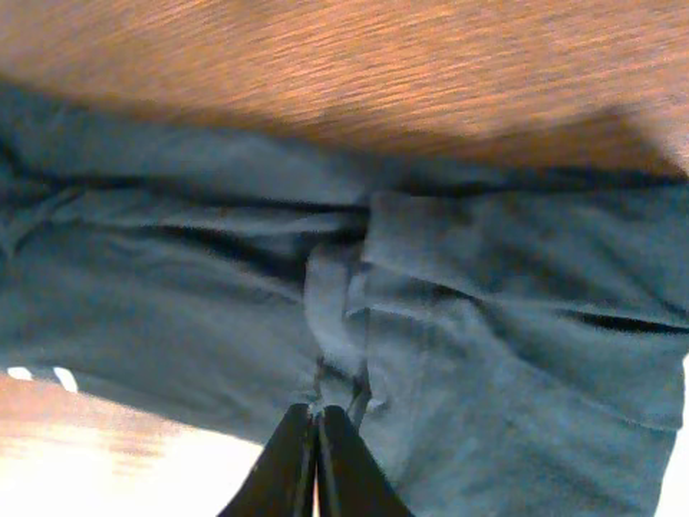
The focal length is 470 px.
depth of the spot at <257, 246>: 23.7 cm
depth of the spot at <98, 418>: 31.9 cm
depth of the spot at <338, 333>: 21.7 cm
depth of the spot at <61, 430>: 33.6 cm
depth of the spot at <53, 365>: 30.1 cm
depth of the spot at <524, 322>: 18.3 cm
